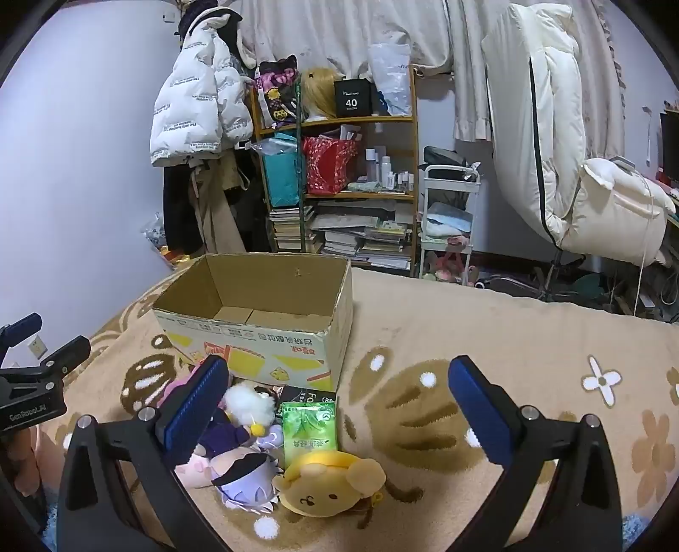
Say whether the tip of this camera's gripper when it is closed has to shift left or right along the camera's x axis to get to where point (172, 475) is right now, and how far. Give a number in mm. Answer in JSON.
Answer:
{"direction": "left", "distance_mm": 42}

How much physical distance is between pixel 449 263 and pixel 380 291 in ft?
2.656

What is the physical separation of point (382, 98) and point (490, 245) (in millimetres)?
909

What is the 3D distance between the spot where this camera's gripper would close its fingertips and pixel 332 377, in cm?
16.4

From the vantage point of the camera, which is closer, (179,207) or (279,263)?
(279,263)

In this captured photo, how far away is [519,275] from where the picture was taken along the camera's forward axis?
3.801ft

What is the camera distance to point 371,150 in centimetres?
100.1

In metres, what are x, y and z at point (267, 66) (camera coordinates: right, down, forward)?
(-0.290, -0.882, 0.774)

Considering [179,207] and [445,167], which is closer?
[445,167]

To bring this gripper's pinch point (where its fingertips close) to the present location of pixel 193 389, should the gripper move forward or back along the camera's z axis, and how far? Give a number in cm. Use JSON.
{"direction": "back", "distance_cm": 5.4}

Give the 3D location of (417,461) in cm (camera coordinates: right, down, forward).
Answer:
(8.2, 18.5, 21.5)

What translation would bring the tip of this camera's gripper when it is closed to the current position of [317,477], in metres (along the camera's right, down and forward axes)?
(-0.017, 0.110, 0.027)

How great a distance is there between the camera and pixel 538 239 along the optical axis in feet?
3.555

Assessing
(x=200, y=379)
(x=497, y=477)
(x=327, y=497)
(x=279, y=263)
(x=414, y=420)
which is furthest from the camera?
(x=279, y=263)

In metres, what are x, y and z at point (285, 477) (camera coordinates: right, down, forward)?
(-0.046, 0.173, 0.180)

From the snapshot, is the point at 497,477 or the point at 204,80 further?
the point at 204,80

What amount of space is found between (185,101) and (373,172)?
2.785 ft

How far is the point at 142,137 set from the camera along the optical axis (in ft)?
2.970

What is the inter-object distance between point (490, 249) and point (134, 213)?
6.110 feet

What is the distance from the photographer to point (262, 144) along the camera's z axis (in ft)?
3.210

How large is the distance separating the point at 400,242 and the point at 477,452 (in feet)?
3.246

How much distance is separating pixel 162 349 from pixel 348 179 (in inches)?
38.60

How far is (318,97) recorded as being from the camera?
0.891 meters

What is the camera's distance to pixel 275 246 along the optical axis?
50.60 inches

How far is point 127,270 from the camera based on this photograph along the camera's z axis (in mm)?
1012

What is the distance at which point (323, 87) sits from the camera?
0.859m

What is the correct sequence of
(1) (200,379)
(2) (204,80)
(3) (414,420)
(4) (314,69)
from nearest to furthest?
(1) (200,379) → (3) (414,420) → (2) (204,80) → (4) (314,69)
